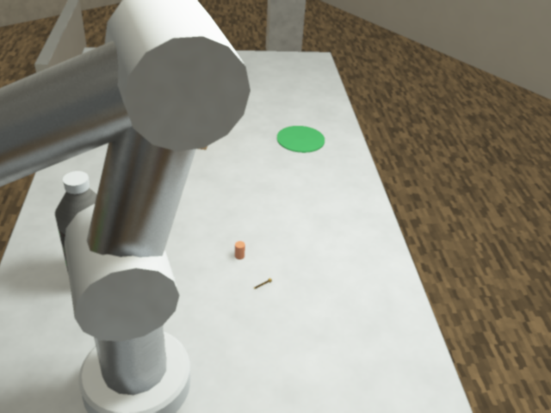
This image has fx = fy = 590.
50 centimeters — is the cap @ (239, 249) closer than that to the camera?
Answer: No
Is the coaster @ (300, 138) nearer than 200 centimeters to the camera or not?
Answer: Yes
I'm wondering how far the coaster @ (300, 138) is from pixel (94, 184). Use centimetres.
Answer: 39.6 centimeters
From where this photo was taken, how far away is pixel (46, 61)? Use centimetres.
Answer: 260.5 centimeters
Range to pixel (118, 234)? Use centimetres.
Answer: 51.7 centimeters
